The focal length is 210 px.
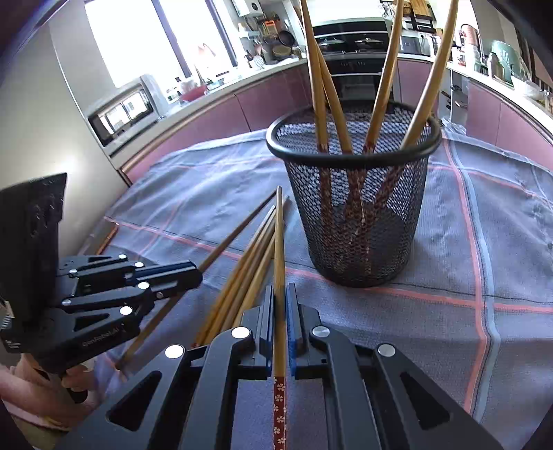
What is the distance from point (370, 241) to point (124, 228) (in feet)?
1.18

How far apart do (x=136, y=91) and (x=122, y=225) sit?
704 millimetres

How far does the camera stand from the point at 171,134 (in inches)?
25.54

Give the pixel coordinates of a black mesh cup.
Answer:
[359,215]

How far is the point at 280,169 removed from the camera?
0.25 meters

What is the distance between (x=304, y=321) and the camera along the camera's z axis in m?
0.09

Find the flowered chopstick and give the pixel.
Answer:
(279,242)

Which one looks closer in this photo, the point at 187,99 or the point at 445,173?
the point at 445,173

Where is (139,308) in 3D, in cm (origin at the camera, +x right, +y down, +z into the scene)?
(-8.5, 4.2, 10.5)

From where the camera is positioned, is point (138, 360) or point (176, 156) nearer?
point (138, 360)

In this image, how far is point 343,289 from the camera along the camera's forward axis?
132 mm

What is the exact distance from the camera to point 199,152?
0.37m

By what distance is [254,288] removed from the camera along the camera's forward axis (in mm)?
148

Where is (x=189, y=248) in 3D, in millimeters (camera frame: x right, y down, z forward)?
(-90, 9, 204)

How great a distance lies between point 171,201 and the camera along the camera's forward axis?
11.20 inches

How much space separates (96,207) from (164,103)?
0.62 m

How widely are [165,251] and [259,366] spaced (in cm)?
19.2

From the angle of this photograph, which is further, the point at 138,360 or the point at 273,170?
the point at 273,170

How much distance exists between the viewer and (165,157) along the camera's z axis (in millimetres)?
455
